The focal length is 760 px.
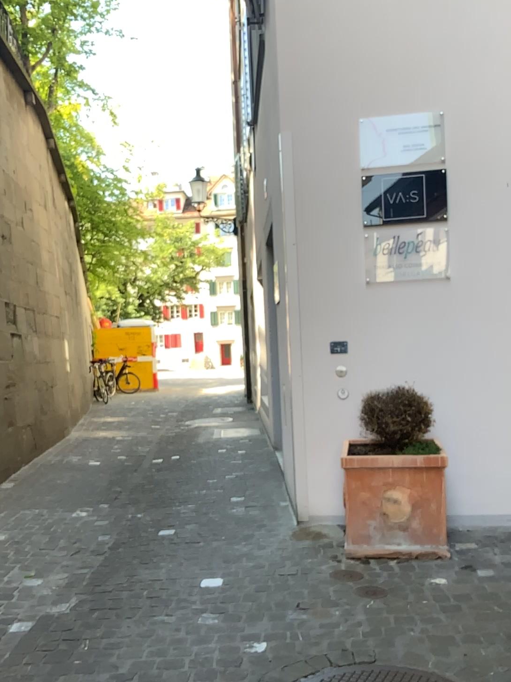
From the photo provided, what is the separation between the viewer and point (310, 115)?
4770 mm

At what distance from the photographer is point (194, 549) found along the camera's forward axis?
14.5 feet

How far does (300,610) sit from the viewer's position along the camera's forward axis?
11.2 feet

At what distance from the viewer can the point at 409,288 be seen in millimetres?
4671

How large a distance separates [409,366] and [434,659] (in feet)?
6.88

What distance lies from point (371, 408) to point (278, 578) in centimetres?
103

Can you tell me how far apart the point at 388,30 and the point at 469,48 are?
50cm

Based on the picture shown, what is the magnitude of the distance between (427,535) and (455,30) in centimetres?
298

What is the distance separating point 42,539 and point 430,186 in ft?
10.6

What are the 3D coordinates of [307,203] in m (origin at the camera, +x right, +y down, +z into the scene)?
(0.32, -0.85, 4.76)

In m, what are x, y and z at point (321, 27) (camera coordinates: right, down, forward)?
(0.41, -1.95, 4.78)

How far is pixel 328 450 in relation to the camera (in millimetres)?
4698

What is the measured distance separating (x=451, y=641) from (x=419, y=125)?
3004 mm

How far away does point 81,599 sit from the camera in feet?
12.2

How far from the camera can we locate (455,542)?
4.27m

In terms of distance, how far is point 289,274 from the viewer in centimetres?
478

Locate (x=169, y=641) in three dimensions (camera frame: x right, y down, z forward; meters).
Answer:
(-0.36, 1.26, 3.15)

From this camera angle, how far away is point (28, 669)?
2987mm
